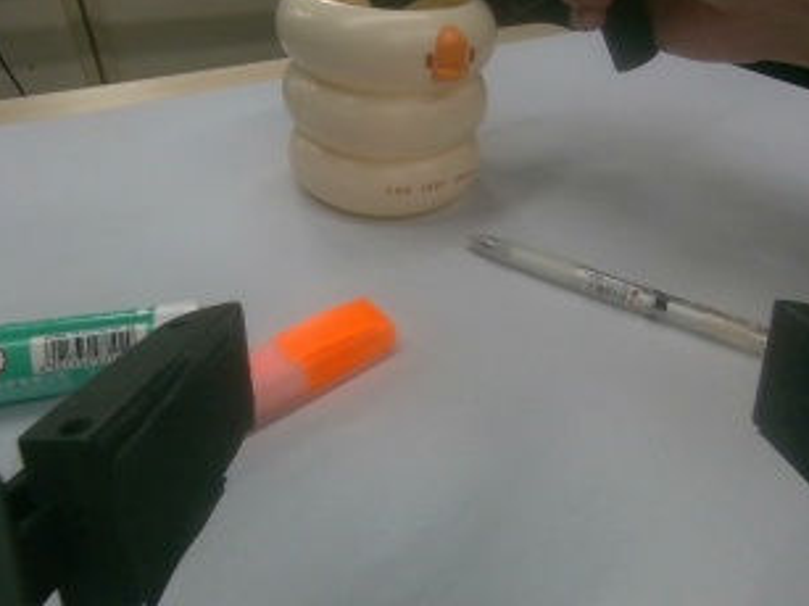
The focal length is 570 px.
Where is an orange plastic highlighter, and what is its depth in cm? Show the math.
Position in the image: (320, 357)
Edges: (296, 324), (332, 388)
Span in pixels = √((332 − 296)² + (388 − 324)²) = 73 px
Physical span ≈ 2.7 cm
Distance = focal length × physical span / span in pixels = 570 × 2.7 / 73 = 21.1 cm
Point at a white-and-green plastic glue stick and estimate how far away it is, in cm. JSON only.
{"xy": [22, 359], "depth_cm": 17.4}
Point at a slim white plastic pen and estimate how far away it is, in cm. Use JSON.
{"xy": [612, 291], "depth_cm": 25.1}
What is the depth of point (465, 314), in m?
0.242
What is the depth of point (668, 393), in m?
0.218
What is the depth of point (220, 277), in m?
0.247
